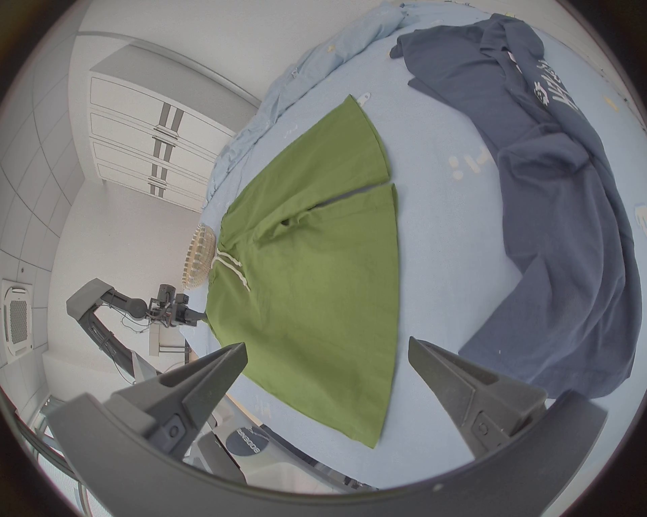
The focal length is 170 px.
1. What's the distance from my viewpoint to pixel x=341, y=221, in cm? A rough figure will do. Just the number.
21
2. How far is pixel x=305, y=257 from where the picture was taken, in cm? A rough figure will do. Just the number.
24
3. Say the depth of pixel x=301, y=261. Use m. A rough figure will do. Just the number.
0.24
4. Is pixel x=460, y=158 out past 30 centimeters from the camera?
Nope
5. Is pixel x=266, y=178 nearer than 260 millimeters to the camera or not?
Nope
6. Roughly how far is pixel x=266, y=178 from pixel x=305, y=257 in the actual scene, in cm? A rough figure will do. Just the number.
22
